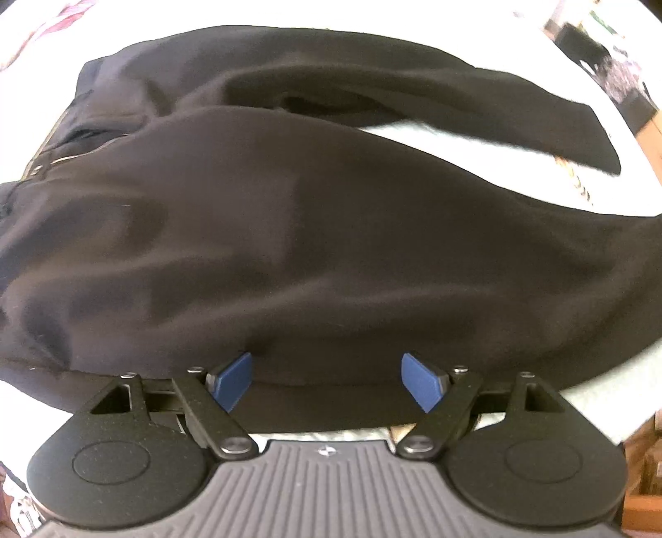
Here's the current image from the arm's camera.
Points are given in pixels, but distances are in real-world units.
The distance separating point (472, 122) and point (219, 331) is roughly 32.7 centimeters.
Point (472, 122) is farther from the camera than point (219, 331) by 13.3 centimeters.
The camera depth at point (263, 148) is 16.7 centimeters.
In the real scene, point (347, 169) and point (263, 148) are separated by 5.1 centimeters, point to point.
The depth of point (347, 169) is 17.2 centimeters.
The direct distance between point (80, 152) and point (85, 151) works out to 0.7 centimeters.
